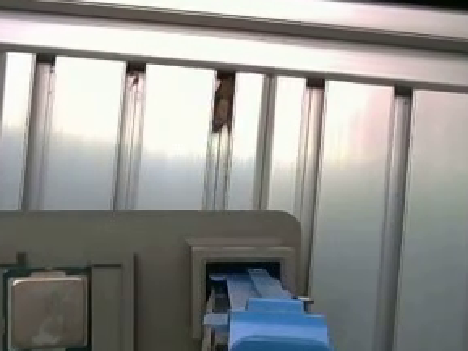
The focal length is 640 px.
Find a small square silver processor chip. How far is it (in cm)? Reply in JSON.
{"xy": [46, 300], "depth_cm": 26.3}
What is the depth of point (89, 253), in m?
0.270
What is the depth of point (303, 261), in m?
0.286
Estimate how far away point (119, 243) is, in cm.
27.2
